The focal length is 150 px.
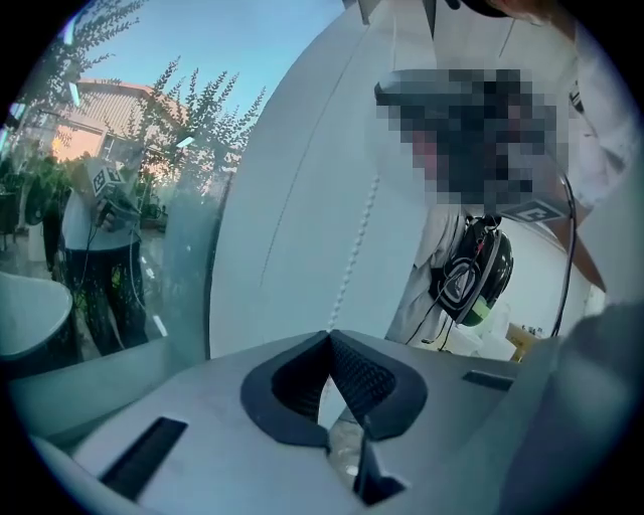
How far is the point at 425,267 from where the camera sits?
50.0cm

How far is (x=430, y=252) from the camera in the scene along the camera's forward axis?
1.557 ft

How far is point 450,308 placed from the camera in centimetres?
42.4

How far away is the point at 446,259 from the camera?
1.506 ft

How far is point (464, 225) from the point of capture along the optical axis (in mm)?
433

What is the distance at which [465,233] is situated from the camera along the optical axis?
1.406 ft

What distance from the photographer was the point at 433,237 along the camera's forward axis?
460mm

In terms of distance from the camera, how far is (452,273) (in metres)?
0.435

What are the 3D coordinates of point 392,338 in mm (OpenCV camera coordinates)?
(279, 331, 549)

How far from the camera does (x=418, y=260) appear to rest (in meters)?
0.485

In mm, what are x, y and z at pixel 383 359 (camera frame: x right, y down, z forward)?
(30, 53, 67)

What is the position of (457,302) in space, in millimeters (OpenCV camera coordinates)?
(447, 150, 406)

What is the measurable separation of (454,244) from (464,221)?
3.86 inches
